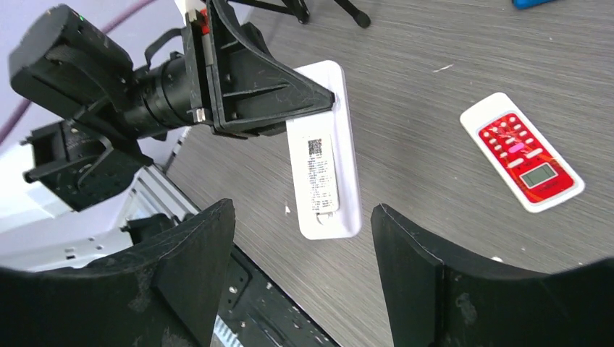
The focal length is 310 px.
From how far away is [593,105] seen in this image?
0.314 m

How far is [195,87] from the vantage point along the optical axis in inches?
9.09

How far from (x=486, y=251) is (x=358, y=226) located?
19.1 centimetres

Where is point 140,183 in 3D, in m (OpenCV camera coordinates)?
(-0.386, 0.020, 0.711)

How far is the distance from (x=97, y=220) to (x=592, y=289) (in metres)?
0.830

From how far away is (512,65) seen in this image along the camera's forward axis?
36.1cm

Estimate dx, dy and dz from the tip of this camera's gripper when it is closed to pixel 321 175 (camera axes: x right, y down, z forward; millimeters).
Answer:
(12, -16, 80)

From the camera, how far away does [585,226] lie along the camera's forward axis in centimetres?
29.6

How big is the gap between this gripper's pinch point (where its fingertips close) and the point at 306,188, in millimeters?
85

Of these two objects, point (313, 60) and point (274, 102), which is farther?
point (313, 60)

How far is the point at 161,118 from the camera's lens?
267 mm

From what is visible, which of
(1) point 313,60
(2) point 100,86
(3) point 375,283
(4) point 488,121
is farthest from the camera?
(1) point 313,60

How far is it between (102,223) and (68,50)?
608mm

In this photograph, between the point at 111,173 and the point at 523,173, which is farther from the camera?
the point at 523,173

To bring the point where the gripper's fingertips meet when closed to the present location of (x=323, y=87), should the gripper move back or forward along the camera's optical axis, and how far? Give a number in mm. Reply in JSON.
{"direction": "forward", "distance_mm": 69}

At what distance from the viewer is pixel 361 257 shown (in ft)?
1.324

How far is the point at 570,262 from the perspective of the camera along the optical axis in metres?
0.296

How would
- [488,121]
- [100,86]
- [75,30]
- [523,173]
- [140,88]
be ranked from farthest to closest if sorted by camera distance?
[488,121]
[523,173]
[140,88]
[100,86]
[75,30]

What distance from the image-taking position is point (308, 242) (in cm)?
44.9

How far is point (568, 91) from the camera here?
1.075 feet

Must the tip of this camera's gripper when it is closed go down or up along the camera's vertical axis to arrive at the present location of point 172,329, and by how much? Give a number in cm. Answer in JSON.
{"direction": "down", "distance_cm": 2.5}

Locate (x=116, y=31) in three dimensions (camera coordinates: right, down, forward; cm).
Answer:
(-34.4, -25.7, 55.5)

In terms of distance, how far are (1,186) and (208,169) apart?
355 millimetres

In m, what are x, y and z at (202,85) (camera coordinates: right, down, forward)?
(-0.079, -0.066, 0.231)

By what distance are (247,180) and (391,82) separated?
28.2 cm

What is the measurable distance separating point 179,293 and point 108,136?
9.17 inches

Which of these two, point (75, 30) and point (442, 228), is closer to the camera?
point (75, 30)
